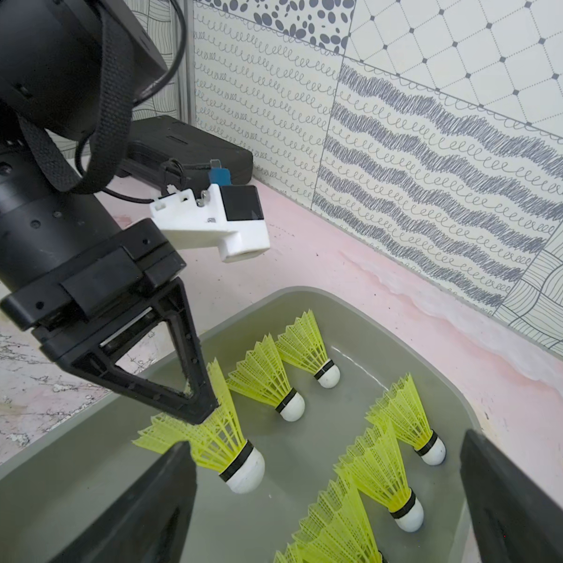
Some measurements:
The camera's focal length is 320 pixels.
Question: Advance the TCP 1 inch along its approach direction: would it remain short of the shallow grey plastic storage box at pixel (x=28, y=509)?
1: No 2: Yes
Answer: 2

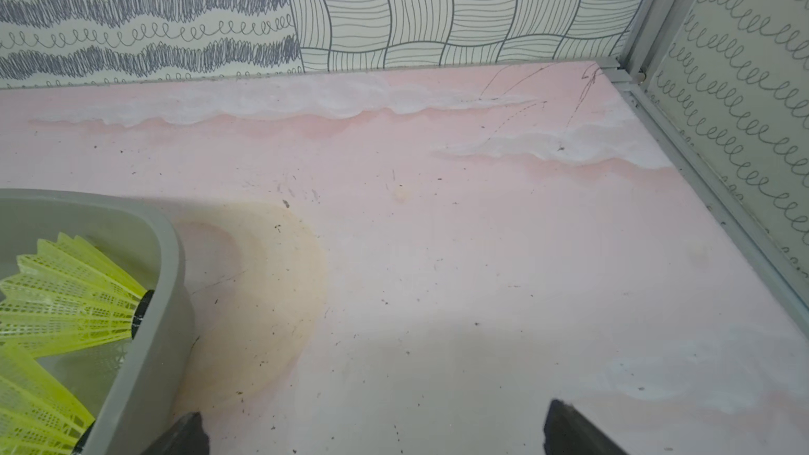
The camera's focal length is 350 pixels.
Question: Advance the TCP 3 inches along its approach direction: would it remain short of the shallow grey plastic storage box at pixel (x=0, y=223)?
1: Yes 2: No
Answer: 1

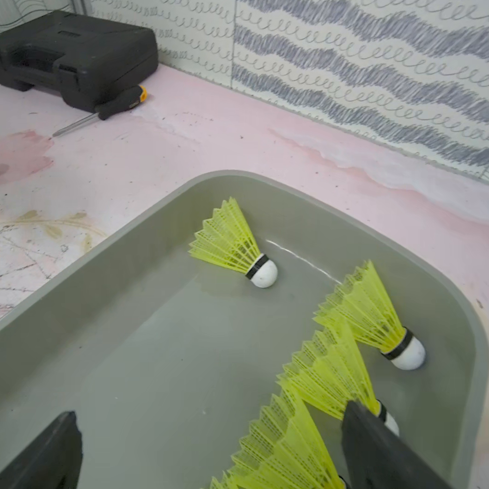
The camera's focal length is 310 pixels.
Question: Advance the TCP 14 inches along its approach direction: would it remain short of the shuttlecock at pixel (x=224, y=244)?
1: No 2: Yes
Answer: 1

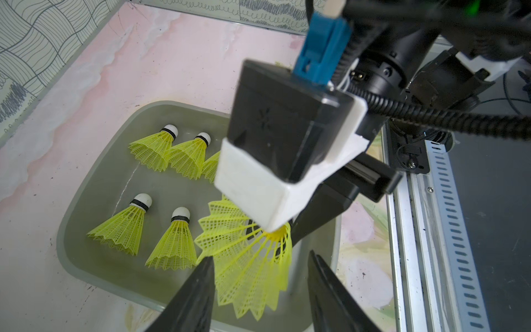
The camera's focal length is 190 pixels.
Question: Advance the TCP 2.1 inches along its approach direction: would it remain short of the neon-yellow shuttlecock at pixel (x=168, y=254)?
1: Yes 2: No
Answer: 1

